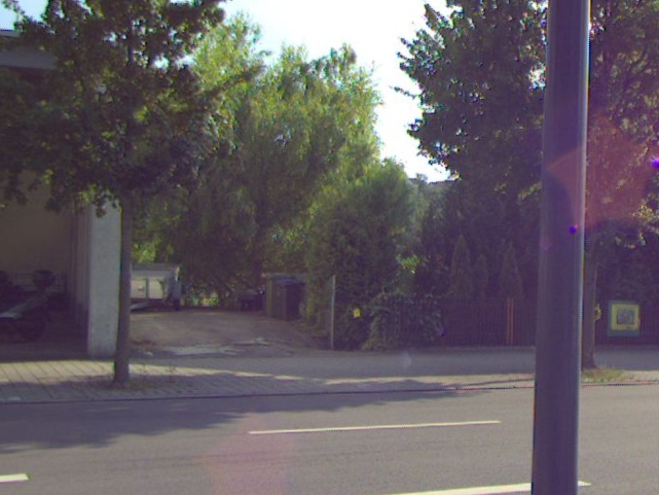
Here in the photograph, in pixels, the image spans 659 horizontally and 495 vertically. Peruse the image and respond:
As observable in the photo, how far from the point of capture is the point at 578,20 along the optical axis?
2.64 m

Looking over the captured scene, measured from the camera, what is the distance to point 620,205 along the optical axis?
1709cm

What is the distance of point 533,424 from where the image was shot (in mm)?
10689

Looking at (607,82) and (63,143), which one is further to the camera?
(607,82)

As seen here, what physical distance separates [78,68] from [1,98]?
3.48 ft

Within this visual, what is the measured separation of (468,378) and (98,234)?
6891mm

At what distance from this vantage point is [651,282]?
24054 mm

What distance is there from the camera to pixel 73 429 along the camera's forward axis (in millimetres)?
10114

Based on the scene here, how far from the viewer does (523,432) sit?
33.0 ft

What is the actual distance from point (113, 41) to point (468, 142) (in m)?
5.63

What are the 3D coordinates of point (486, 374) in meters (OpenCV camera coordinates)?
(2.55, 1.95, 16.08)

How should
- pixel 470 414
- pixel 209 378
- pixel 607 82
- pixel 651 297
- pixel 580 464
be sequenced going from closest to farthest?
pixel 580 464, pixel 470 414, pixel 209 378, pixel 607 82, pixel 651 297

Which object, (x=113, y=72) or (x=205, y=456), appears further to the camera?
(x=113, y=72)

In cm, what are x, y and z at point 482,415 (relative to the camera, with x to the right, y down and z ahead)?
(177, 185, 1147)

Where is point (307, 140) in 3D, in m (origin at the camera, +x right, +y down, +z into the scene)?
(-0.50, -2.85, 28.87)

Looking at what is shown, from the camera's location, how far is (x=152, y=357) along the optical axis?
1713cm

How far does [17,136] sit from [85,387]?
3.34m

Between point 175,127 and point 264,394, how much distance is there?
4466 millimetres

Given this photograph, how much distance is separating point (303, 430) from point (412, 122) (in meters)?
7.73

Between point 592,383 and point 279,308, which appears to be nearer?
point 592,383

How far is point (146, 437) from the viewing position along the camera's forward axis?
31.8 feet

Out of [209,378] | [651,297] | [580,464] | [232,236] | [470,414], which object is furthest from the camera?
[232,236]

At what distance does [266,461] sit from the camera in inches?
331
